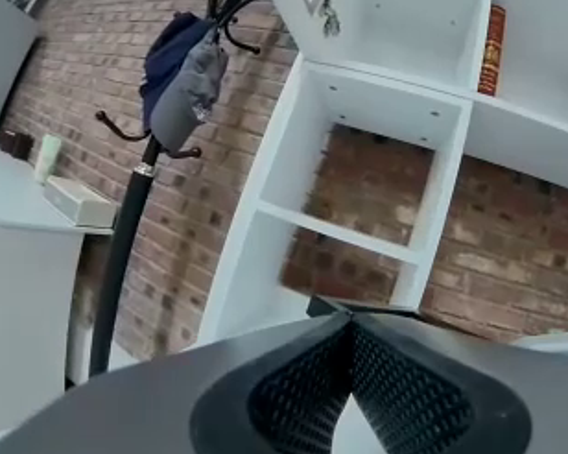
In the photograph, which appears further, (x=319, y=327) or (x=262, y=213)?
(x=262, y=213)

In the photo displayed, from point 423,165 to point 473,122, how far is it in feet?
0.824

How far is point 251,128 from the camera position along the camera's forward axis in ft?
2.704

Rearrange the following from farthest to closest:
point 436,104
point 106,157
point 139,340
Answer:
point 106,157, point 139,340, point 436,104

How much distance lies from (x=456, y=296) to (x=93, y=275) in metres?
1.201

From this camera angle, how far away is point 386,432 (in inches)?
3.51

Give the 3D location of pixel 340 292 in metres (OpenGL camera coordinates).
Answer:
(0.142, -0.174, -0.719)

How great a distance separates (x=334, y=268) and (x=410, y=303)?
0.365 m

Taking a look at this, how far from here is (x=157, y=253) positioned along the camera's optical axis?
0.925m

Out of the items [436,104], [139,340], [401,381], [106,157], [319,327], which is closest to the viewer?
[401,381]

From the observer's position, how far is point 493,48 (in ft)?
1.233

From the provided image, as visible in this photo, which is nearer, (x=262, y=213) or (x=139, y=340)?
(x=262, y=213)

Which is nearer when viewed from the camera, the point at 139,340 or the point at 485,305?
the point at 485,305

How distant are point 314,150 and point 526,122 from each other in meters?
0.431

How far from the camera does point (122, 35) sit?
1.110 metres

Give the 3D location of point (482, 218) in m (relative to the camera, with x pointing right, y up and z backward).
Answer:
(0.499, 0.008, -0.595)

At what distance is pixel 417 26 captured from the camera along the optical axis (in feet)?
1.861

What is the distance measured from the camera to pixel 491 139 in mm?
428

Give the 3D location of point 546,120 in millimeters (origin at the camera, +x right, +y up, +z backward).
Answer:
(405, 157, -291)

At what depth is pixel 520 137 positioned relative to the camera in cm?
36.8

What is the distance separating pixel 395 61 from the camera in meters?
0.611

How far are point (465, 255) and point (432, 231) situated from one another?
0.359 metres

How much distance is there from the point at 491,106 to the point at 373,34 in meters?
0.463
